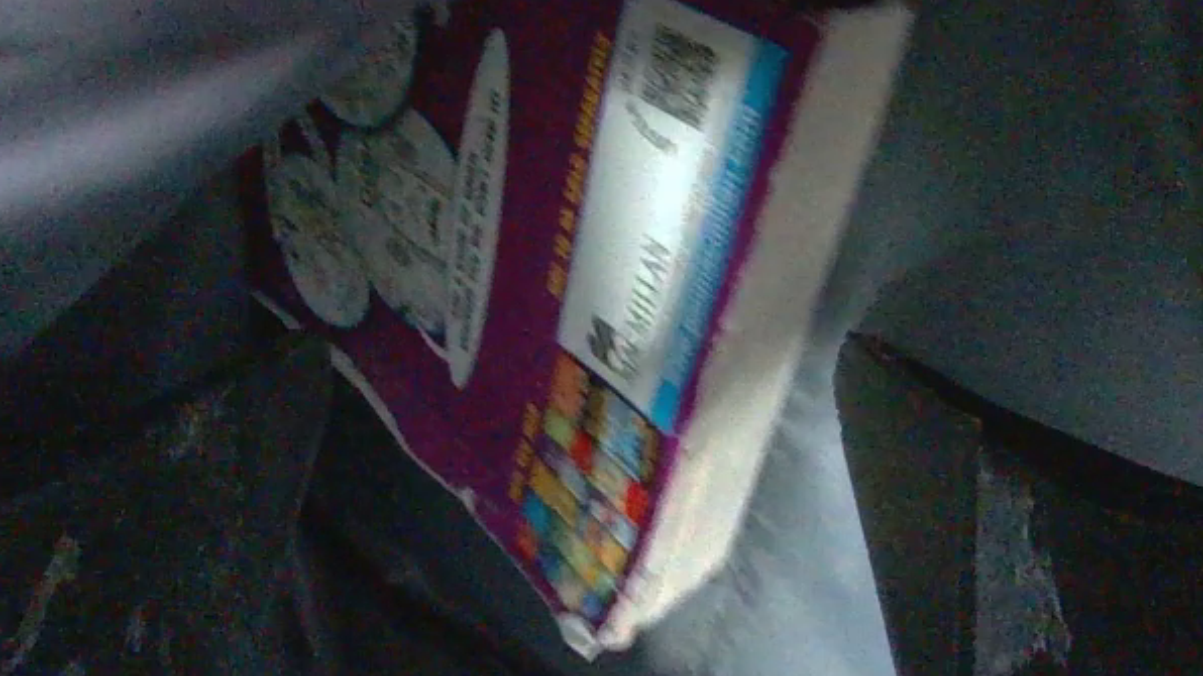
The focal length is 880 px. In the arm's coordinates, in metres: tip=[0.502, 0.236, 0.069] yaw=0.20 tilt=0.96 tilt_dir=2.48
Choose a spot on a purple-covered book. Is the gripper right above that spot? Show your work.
Purple-covered book: pixel (592, 297)
Going straight down, the gripper lands at: (587, 360)
Offset right in the picture ≈ 0.002 m
Offset up in the picture ≈ 0.011 m
Picture right, in the arm's axes = (cos(yaw), sin(yaw)) = (cos(0.20), sin(0.20)) = (0.980, 0.199)
Picture up, in the arm's axes = (-sin(yaw), cos(yaw)) = (-0.199, 0.980)
Move = offset right · picture right + offset up · picture up = 0.002 · (0.980, 0.199) + 0.011 · (-0.199, 0.980) = (0.000, 0.011) m
New position = tip + move = (0.502, 0.236) + (0.000, 0.011) = (0.502, 0.247) m
Length of the move = √(0.000² + 0.011²) = 0.011 m
Lined up (within 0.02 m)? 0.011 < 0.02, so yes
